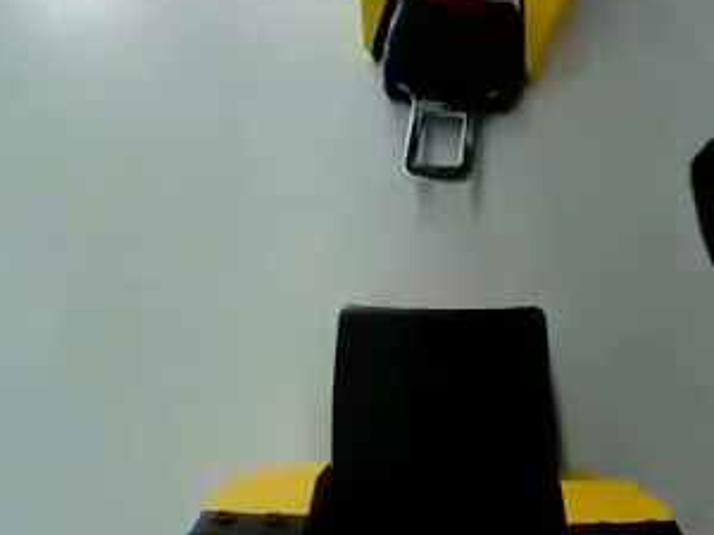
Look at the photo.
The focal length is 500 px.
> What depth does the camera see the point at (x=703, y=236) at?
14.2 cm
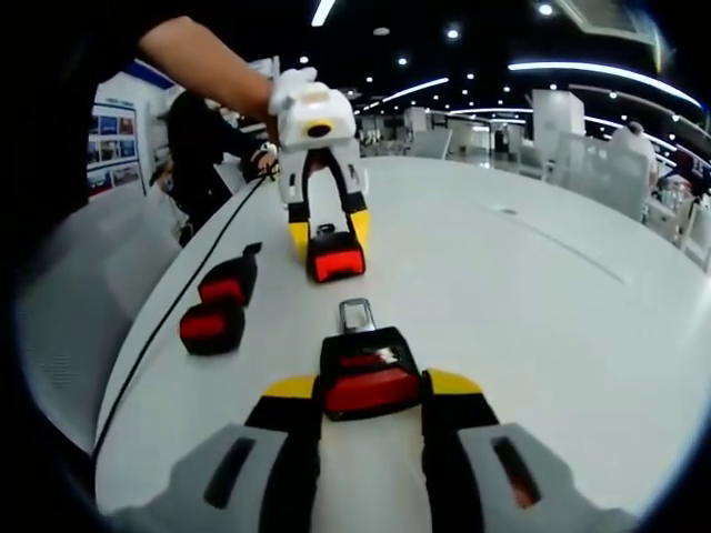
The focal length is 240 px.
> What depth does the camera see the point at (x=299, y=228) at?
23.1 cm
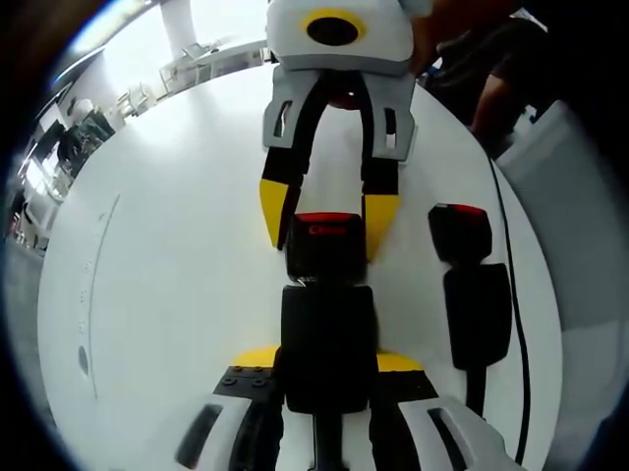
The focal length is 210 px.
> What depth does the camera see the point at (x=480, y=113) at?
30.6 cm
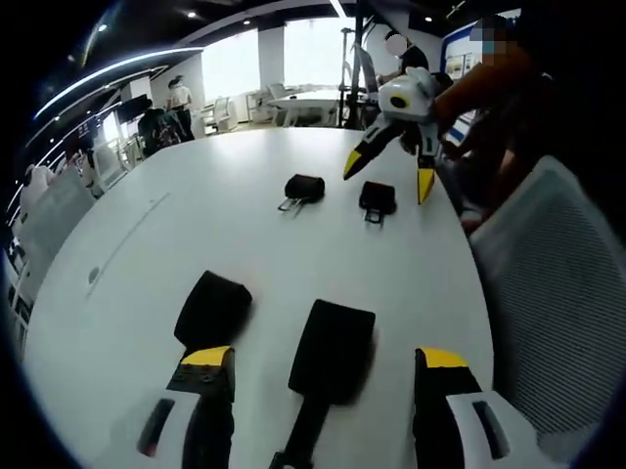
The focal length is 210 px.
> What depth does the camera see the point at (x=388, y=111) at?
24.3 cm
